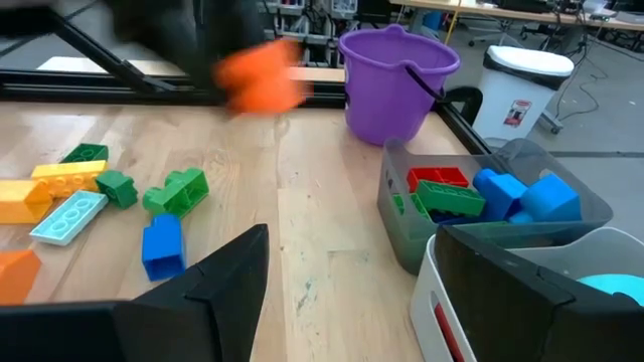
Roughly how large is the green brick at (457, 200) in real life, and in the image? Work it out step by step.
True size ≈ 6.9 cm
Edge pixels: (417, 193), (484, 205)
Size in pixels = sqrt((484 - 417)^2 + (205 - 193)^2) = 68 px
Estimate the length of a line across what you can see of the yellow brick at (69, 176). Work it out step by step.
True size ≈ 3.3 cm
Edge pixels: (68, 163), (71, 194)
Size in pixels = sqrt((71 - 68)^2 + (194 - 163)^2) = 31 px
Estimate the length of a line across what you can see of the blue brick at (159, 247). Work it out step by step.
True size ≈ 3.4 cm
Edge pixels: (142, 249), (183, 245)
Size in pixels = sqrt((183 - 142)^2 + (249 - 245)^2) = 41 px
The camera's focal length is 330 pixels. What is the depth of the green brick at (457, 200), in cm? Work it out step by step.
Depth = focal length * true size / size in pixels = 330 * 6.9 / 68 = 33.5 cm
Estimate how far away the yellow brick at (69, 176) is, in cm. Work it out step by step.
Depth = focal length * true size / size in pixels = 330 * 3.3 / 31 = 35.1 cm
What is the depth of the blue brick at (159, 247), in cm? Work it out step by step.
Depth = focal length * true size / size in pixels = 330 * 3.4 / 41 = 27.4 cm
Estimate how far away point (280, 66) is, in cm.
17.1
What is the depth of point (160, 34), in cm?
16.2
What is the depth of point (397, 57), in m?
0.507
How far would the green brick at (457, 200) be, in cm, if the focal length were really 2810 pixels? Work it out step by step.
Depth = focal length * true size / size in pixels = 2810 * 6.9 / 68 = 285.1 cm
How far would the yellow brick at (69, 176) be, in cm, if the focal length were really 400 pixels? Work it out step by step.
Depth = focal length * true size / size in pixels = 400 * 3.3 / 31 = 42.6 cm
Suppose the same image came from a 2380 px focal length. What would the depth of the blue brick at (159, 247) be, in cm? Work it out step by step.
Depth = focal length * true size / size in pixels = 2380 * 3.4 / 41 = 197.4 cm
